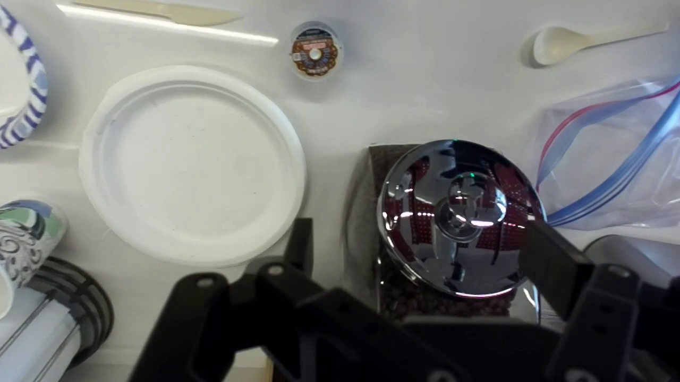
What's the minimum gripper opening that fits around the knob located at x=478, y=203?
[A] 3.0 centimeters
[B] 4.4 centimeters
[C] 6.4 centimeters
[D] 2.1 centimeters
[B]
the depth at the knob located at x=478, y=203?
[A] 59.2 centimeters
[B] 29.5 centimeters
[B]
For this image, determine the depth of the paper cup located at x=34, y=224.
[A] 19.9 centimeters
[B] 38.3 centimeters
[B]
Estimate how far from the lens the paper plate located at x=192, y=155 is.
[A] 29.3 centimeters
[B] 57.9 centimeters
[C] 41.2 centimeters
[C]
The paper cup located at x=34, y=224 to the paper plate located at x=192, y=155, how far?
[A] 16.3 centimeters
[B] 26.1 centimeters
[A]
